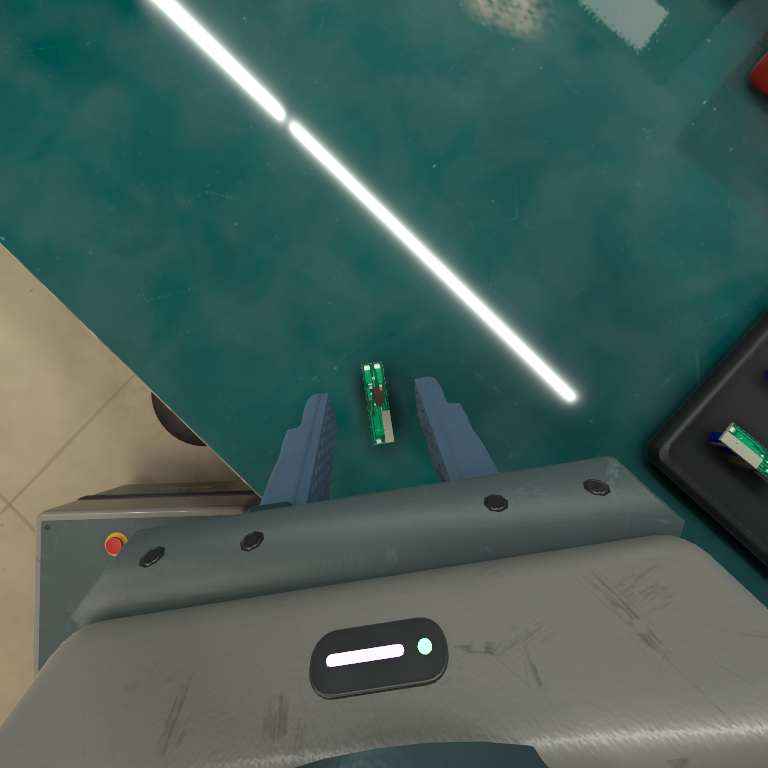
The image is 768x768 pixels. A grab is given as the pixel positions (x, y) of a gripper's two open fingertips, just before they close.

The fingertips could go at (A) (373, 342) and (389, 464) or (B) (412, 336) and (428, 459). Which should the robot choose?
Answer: A

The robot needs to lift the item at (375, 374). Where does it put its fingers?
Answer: [[349, 407], [407, 398]]

